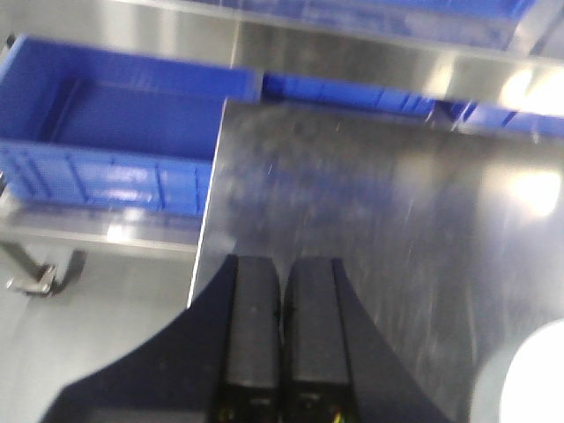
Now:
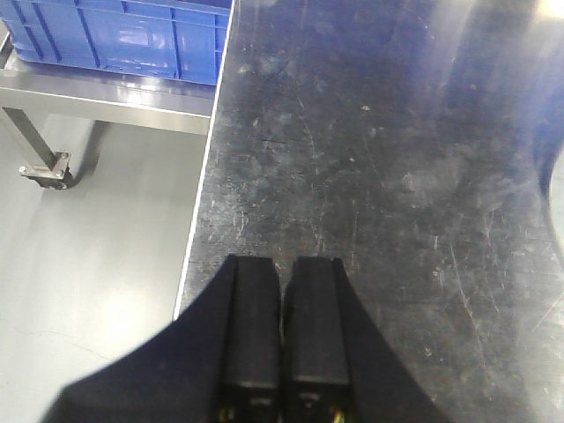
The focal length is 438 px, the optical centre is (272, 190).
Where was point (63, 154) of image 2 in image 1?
[49, 267]
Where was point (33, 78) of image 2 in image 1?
[24, 215]
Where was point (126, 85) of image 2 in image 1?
[112, 216]
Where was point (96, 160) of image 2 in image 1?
[82, 266]
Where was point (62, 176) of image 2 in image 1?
[48, 288]
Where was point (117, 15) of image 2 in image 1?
[105, 165]
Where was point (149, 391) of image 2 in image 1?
on the gripper
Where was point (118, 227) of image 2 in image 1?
[101, 335]
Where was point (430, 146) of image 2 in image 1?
hidden
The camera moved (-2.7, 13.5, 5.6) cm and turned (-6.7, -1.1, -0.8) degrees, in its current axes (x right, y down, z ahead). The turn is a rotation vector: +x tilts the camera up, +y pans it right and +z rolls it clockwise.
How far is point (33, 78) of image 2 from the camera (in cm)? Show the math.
Same point in image 1: (24, 215)
Lens distortion: small
With the camera's turn undone = (24, 215) rotated by (6.7, 1.1, 0.8) degrees = (35, 160)
Parallax in y = 160 - 78 = 82 px
Pixels from centre = 160 - 190 = -30 px
Depth = (focal length × move down - pixels from centre × move ahead) / parallax = (438 × 13.5 - (-30) × 5.6) / 82 = (5913 - (-168)) / 82 = 6081 / 82 = 74.2 cm
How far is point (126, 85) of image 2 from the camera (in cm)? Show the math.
Same point in image 1: (112, 216)
Lens distortion: small
With the camera's turn undone = (112, 216) rotated by (6.7, 1.1, 0.8) degrees = (121, 163)
Parallax in y = 163 - 85 = 78 px
Pixels from centre = 163 - 190 = -27 px
Depth = (focal length × move down - pixels from centre × move ahead) / parallax = (438 × 13.5 - (-27) × 5.6) / 78 = (5913 - (-151.2)) / 78 = 6064.2 / 78 = 77.7 cm
